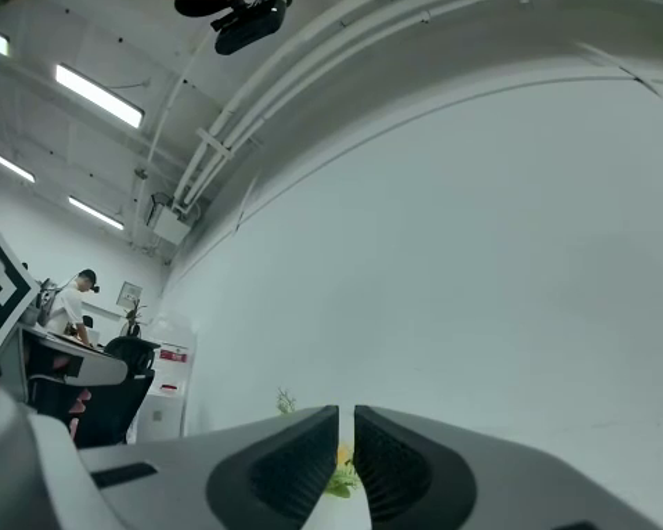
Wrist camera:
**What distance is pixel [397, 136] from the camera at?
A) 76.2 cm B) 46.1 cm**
A

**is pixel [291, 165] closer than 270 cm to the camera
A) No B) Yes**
B

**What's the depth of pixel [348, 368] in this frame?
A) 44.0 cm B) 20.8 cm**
A

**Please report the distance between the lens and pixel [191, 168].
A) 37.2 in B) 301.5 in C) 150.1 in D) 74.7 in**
D

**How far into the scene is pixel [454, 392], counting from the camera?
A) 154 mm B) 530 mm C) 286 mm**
C

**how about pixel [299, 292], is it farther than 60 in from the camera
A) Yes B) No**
B

